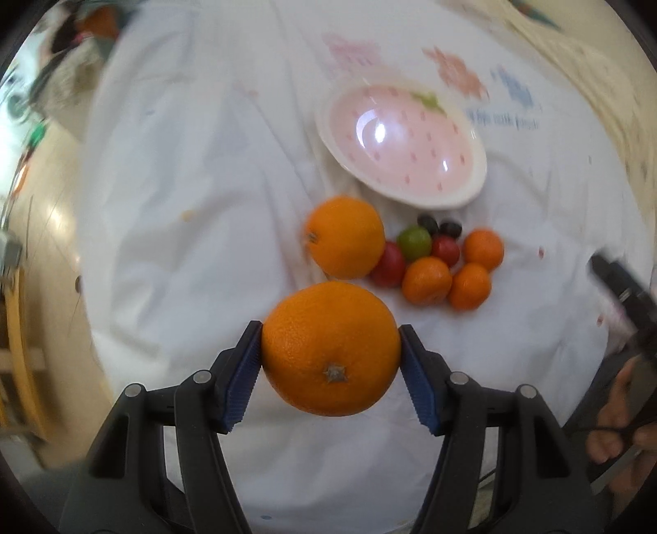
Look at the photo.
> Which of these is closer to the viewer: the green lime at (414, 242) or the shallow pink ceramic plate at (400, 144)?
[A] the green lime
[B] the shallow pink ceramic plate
A
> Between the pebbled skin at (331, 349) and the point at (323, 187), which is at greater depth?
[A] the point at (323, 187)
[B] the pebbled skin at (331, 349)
A
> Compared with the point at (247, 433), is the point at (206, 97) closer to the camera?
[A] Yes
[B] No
B
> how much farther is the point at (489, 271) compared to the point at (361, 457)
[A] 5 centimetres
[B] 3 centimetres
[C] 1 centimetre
A
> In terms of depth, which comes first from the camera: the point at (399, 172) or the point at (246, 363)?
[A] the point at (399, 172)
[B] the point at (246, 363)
B
